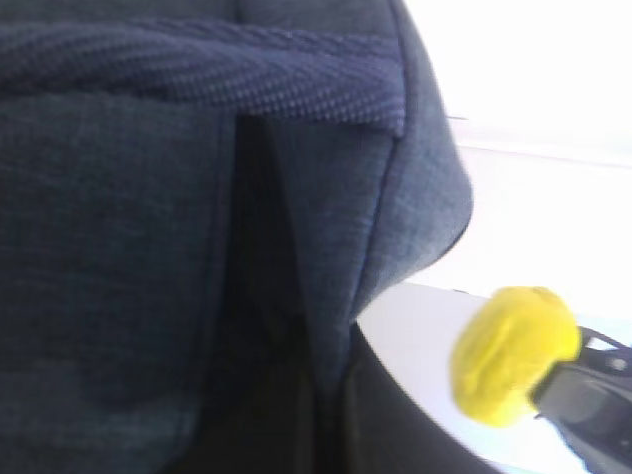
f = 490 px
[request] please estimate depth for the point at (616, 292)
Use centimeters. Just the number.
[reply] 88.4
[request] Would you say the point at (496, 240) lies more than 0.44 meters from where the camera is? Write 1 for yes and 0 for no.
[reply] 1
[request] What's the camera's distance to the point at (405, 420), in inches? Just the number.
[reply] 3.0
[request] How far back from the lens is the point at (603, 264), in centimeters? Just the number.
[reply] 87.5
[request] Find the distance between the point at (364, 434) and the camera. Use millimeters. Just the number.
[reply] 72
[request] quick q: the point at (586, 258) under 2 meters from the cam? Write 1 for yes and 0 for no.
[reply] 1
